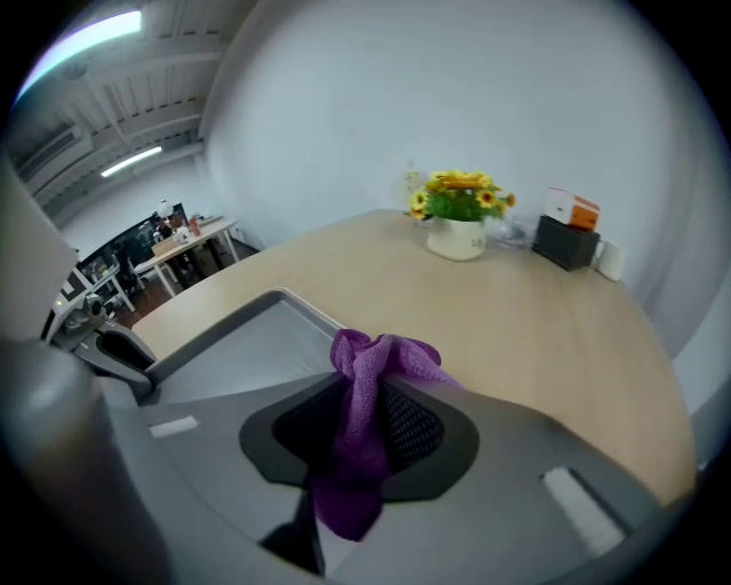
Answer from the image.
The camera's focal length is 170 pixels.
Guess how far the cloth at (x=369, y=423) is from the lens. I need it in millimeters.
around 85 mm
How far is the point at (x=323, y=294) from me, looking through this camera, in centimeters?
around 25.7 cm
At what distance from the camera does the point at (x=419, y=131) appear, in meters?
around 0.515 m
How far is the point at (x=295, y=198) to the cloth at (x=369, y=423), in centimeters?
around 148.2 cm
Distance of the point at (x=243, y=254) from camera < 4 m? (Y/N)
Y
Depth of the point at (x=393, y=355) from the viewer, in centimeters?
around 10.4 cm
